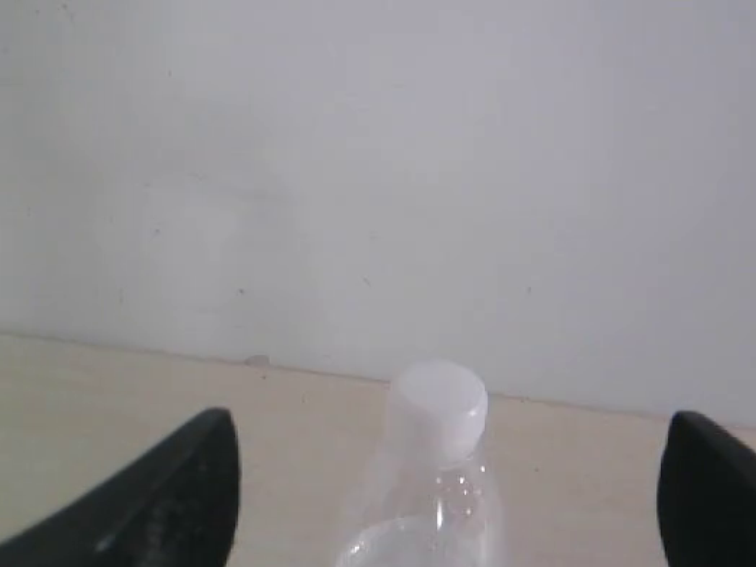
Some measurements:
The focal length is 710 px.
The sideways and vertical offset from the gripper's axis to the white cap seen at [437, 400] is 0.5 centimeters left and 4.7 centimeters down.
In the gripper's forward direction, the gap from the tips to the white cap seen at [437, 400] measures 9.6 centimeters.
